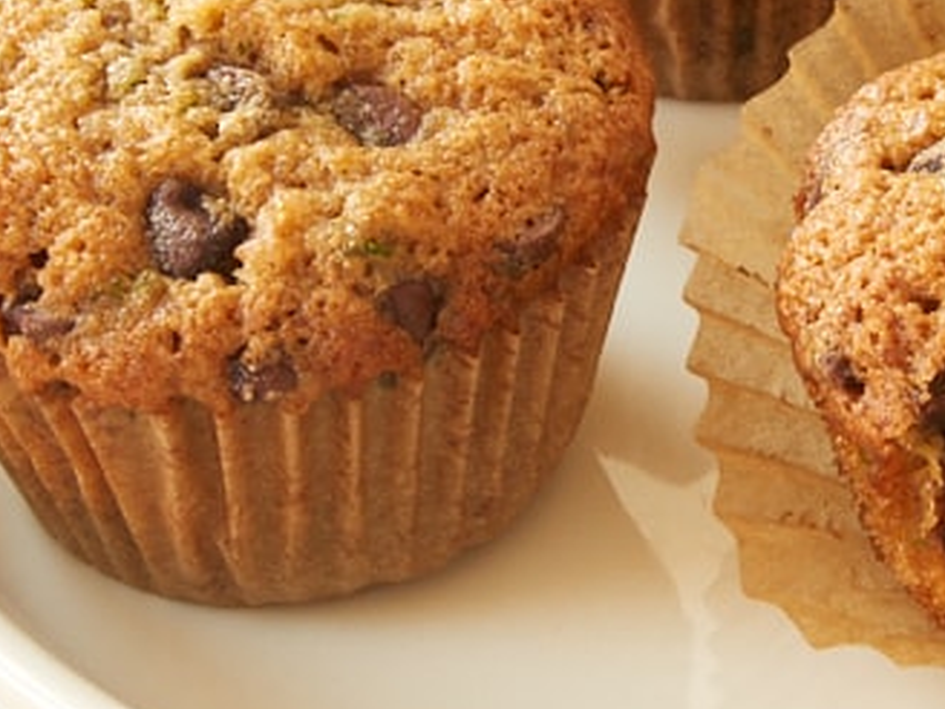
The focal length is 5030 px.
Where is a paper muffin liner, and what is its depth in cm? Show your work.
Position in the image: (306, 456)
Edge pixels: (36, 514), (583, 404)
Size in the image = sqrt((583 - 36)^2 + (514 - 404)^2) = 558 px
Physical size: about 5.2 cm
Distance from the camera = focal length * physical size / size in the image = 5030 * 5.2 / 558 = 46.9 cm
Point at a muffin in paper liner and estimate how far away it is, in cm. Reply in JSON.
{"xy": [257, 217], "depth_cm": 45.6}
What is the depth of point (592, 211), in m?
0.464
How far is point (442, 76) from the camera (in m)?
0.468
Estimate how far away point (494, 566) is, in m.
0.478
